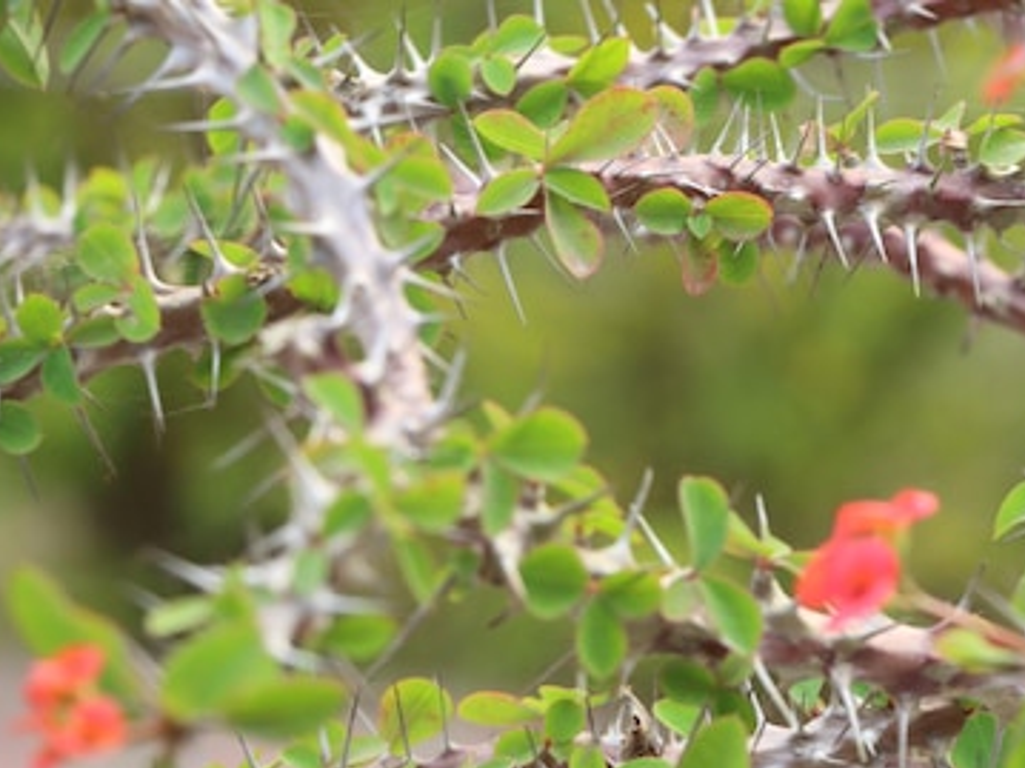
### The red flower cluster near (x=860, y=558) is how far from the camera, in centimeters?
Roughly 53.2 cm.

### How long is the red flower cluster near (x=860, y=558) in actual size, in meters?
It measures roughly 0.031 m.

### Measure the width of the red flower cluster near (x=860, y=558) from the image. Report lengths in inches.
Approximately 0.6 in.

